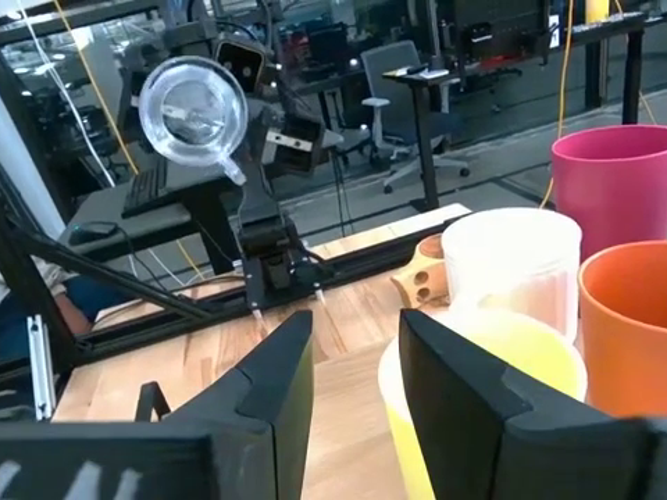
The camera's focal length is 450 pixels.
Tell me the distance from the camera to the yellow mug seen at (516,345). (Unit: centimeters) A rough figure will do. Don't use digits.
Twenty-two centimetres.
Tell me the distance from the viewpoint to pixel (471,152). (Unit: centimeters) A rough figure will do. Don't use digits.
Four hundred one centimetres.
Pixel (413,128) and pixel (299,403): which one is nearer to the camera?
Pixel (299,403).
What's the length of the vector from the yellow mug seen at (516,345) to pixel (299,403), in centimeters? A rough figure will do. Don't use digits.
Seventeen centimetres.
how far away is pixel (592,357) from pixel (531,228)
(Unit: centimeters) A rough figure will do. Don't use digits.
Eleven centimetres.
Please verify whether the lens is less than 10 centimetres from pixel (639,292).
No.
Between pixel (592,357) and pixel (531,228), which is at greater depth?
Pixel (531,228).
Estimate how far from the lens pixel (478,415) is. (Unit: centimeters) A rough figure will do. Don't use digits.
Seven centimetres.
